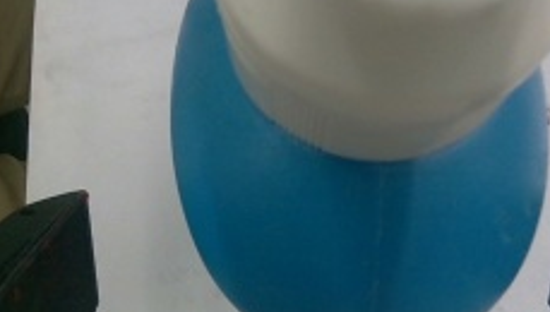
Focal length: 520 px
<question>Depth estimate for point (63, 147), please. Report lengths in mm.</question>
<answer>247 millimeters</answer>
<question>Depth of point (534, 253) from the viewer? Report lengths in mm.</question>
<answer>223 millimeters</answer>
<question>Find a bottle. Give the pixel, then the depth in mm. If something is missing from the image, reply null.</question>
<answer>(359, 246), 60 millimeters</answer>
